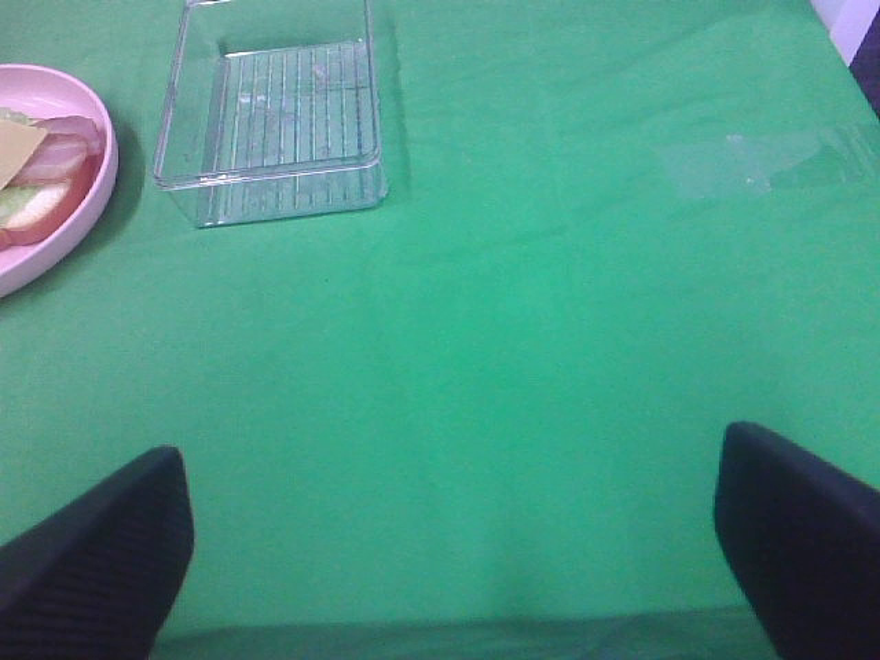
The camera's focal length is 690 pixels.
Prompt: For this image, determine the depth of the cheese.
[A] 820 millimeters
[B] 432 millimeters
Response: B

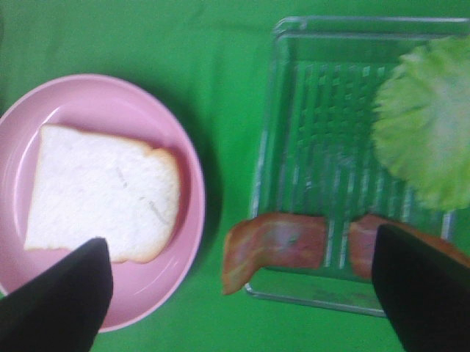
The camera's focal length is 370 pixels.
Prompt: For this image, determine the depth of the bacon strip at (275, 238).
[A] 2901 millimeters
[B] 296 millimeters
[C] 634 millimeters
[D] 1356 millimeters
Response: B

